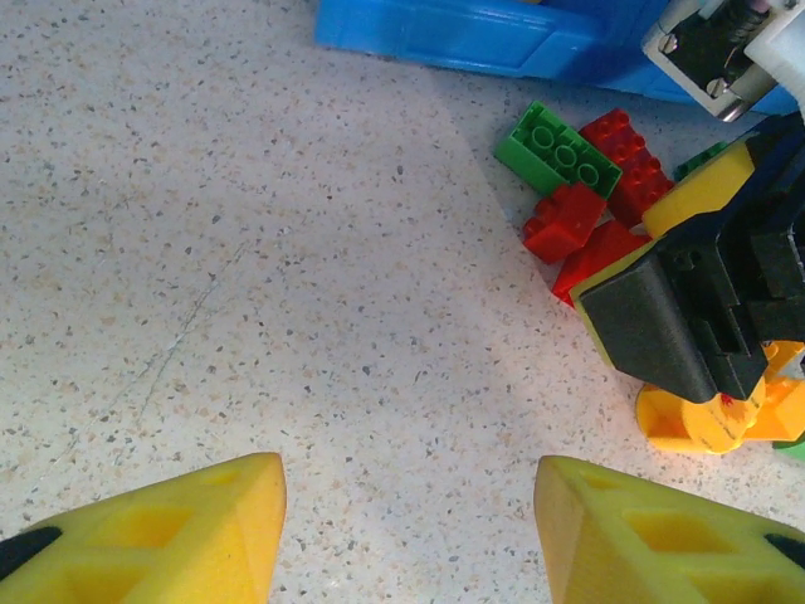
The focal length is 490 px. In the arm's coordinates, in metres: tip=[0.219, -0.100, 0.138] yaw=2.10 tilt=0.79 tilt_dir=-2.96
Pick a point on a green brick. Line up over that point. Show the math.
Green brick: pixel (544, 150)
Where the gripper would land: (313, 454)
Offset right in the picture ~ 0.110 m
Offset up in the picture ~ 0.155 m
Picture right, in the arm's axes = (cos(yaw), sin(yaw)) = (cos(2.10), sin(2.10)) = (-0.505, 0.863)
Picture up, in the arm's axes = (-sin(yaw), cos(yaw)) = (-0.863, -0.505)
Move = offset right * picture right + offset up * picture up = 0.110 * (-0.505, 0.863) + 0.155 * (-0.863, -0.505) = (-0.189, 0.017) m
New position = tip + move = (0.219, -0.100) + (-0.189, 0.017) = (0.030, -0.083) m
Length of the move = sqrt((-0.189)**2 + 0.017**2) = 0.190 m
Lined up already (within 0.02 m)? 0.190 >= 0.02, so no
